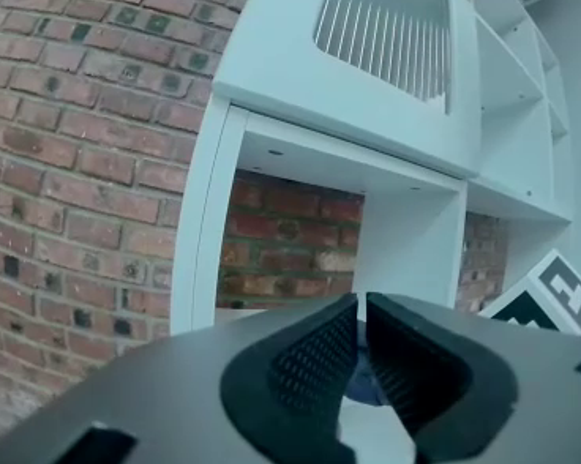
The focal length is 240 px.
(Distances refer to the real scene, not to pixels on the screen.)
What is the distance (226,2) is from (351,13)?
1.401 feet

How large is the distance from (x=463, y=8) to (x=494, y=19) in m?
0.512

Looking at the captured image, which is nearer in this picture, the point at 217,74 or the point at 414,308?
the point at 414,308

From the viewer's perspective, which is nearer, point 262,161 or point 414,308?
point 414,308

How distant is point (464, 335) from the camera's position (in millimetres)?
63

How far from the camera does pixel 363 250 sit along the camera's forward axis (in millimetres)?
448

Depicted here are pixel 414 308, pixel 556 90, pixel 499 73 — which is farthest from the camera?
pixel 556 90

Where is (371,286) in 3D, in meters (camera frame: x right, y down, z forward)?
(0.141, 0.102, 0.418)

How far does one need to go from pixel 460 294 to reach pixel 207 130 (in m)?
0.890

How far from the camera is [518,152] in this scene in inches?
16.50

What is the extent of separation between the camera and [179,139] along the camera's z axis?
428 millimetres

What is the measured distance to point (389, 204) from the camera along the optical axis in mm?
378

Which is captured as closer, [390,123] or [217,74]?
[217,74]

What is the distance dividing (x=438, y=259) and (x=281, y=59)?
29.0 centimetres

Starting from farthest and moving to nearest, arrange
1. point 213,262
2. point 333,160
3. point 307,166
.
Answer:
point 307,166 → point 333,160 → point 213,262

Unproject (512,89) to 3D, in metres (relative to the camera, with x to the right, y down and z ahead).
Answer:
(0.541, -0.344, 0.352)

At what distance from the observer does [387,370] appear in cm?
9.5

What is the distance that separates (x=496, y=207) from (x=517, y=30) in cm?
60.9

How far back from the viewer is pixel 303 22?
0.149 metres

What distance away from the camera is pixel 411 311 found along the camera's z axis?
8.7cm

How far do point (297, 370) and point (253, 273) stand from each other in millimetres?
435

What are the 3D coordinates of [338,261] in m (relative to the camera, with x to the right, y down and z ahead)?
(0.108, 0.069, 0.552)

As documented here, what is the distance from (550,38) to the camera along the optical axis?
488 millimetres
